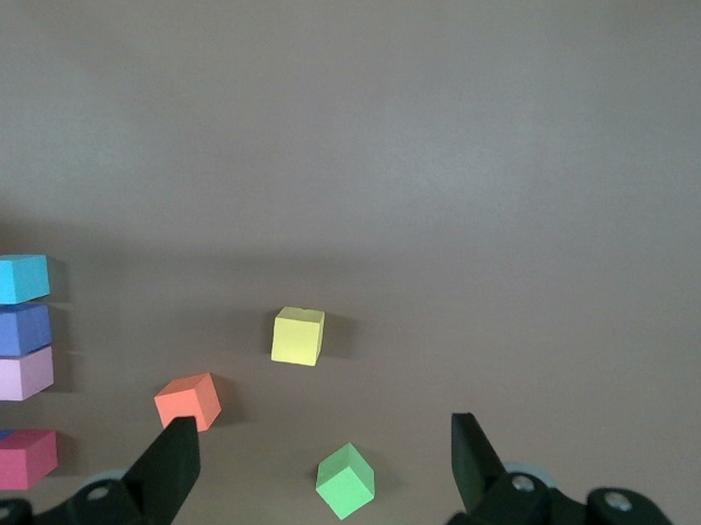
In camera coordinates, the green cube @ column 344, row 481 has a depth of 0.593 metres.
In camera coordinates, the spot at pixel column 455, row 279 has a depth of 0.600 metres.
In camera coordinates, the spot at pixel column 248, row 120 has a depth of 0.585 metres.
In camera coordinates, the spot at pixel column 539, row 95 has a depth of 0.561 metres.
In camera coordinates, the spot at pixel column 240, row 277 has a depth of 0.617 metres.
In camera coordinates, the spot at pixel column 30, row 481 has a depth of 0.627 metres.
